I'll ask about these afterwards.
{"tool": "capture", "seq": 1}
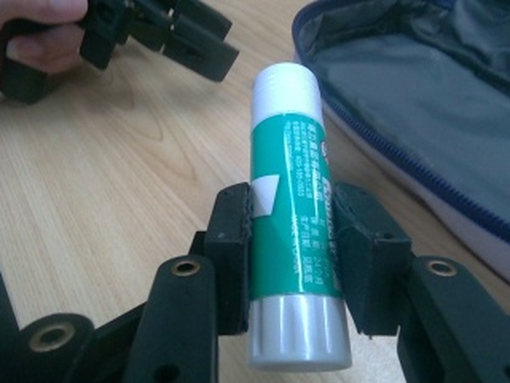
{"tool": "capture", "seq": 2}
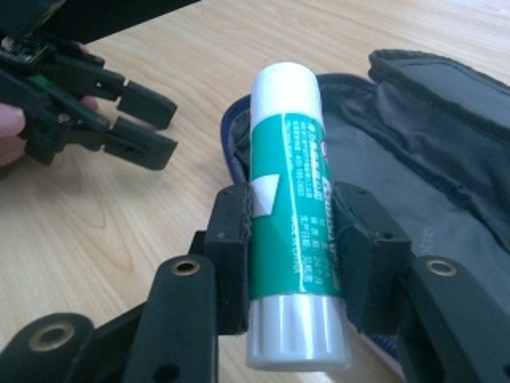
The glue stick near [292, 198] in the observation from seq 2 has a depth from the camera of 93 mm.
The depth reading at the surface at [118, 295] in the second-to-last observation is 149 mm.
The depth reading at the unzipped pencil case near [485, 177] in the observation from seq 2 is 199 mm.
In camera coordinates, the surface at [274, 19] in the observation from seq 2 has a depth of 400 mm.
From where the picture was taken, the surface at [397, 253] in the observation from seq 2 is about 71 mm away.
